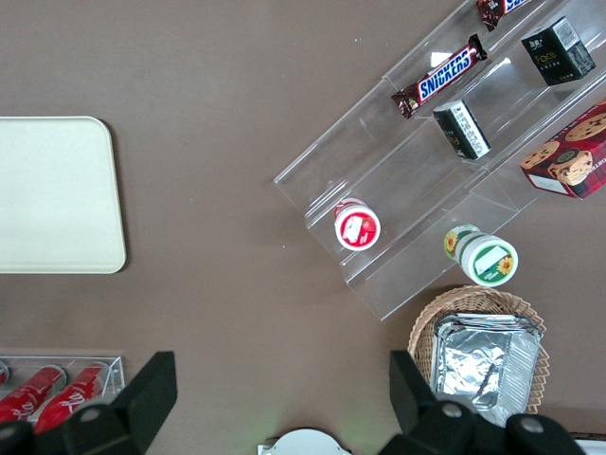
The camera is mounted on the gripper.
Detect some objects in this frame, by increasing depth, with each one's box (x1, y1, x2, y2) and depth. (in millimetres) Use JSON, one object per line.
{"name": "white red-lidded bottle", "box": [334, 198, 381, 251], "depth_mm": 411}
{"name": "small black box", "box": [434, 100, 490, 159], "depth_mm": 425}
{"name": "chocolate bar", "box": [391, 34, 487, 118], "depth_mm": 499}
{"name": "silver foil package", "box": [430, 314, 543, 427], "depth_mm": 595}
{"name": "clear plastic bin", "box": [275, 0, 606, 318], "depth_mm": 598}
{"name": "wicker basket", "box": [408, 286, 549, 413], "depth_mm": 638}

